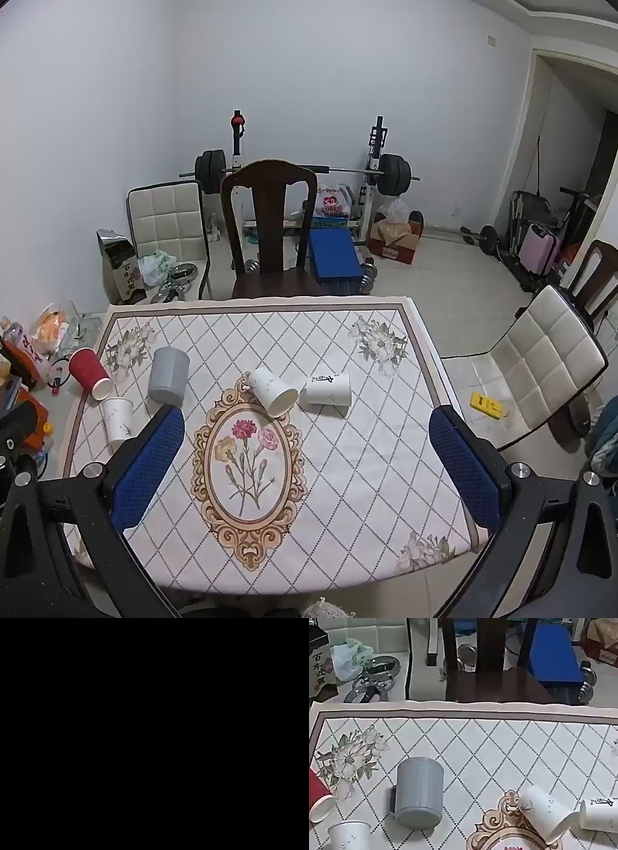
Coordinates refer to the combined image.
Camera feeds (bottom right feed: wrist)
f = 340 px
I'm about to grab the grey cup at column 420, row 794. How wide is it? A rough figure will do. 8 centimetres
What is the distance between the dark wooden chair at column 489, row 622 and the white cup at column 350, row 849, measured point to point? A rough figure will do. 104 centimetres
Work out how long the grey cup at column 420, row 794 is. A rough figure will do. 12 centimetres
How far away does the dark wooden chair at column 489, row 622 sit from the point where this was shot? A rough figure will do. 122 centimetres
